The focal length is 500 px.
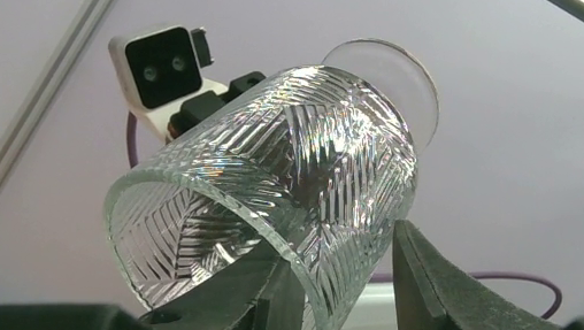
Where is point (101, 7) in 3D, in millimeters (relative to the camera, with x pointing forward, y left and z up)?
(891, 322, 270)

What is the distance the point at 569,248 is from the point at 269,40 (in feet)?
2.087

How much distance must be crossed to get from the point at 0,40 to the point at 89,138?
7.96 inches

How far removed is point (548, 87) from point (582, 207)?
0.713ft

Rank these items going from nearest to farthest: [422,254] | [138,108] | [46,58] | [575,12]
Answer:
[422,254] < [138,108] < [46,58] < [575,12]

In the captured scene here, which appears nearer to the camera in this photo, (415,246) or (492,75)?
(415,246)

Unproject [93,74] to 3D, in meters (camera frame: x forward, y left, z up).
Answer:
(0.898, 0.337, 0.157)

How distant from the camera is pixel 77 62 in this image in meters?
0.900

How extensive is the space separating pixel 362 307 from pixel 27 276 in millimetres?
715

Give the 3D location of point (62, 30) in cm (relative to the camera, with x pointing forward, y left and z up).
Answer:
(87.7, 38.0, 22.6)

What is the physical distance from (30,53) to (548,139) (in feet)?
2.846

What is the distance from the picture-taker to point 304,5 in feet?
2.846

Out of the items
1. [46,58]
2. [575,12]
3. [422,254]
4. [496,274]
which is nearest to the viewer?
[422,254]

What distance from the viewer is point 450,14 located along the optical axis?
841mm

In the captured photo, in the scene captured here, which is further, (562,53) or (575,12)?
(575,12)

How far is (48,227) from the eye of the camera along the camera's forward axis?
2.954ft

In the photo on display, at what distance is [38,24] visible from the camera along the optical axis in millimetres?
817

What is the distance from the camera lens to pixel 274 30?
2.861ft

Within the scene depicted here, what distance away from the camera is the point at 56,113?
0.902 metres

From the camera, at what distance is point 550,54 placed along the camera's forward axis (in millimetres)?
821

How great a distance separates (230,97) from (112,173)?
2.180 feet

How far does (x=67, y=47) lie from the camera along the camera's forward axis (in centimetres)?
88.9

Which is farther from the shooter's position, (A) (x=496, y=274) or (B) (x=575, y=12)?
(B) (x=575, y=12)
